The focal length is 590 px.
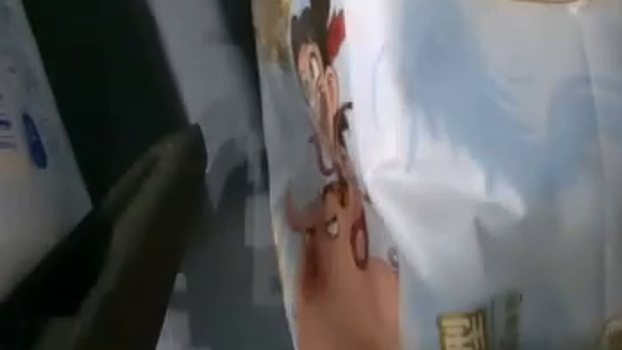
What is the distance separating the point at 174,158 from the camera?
0.11 meters

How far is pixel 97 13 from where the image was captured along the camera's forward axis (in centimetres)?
17.4

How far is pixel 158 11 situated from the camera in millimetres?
178

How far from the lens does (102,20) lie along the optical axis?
0.573 ft

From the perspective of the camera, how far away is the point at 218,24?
181 mm

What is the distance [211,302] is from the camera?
0.18 m

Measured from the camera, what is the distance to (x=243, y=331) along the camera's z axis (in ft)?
0.59

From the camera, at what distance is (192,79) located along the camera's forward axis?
179 millimetres

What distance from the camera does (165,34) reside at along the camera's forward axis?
178mm
